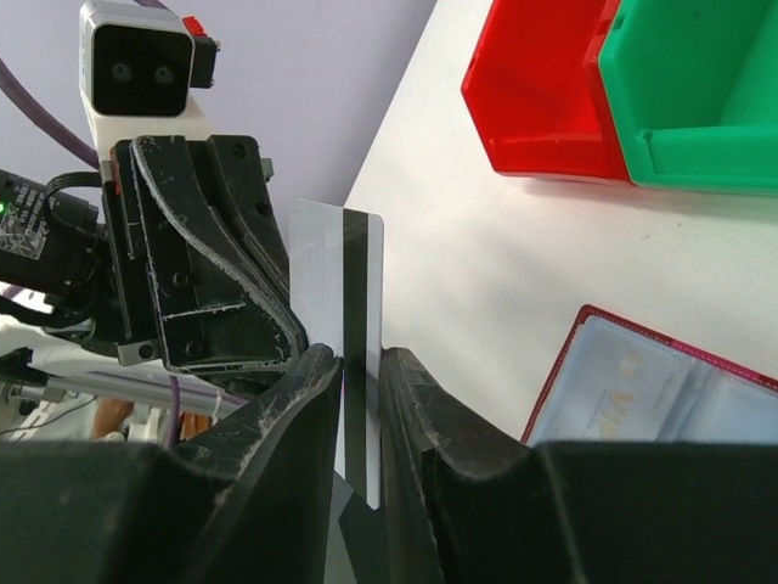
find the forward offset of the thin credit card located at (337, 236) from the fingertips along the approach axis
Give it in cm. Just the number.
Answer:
2.4
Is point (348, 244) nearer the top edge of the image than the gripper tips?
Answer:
yes
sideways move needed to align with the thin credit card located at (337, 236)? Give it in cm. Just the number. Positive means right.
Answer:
-0.6
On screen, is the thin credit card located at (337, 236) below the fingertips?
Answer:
no
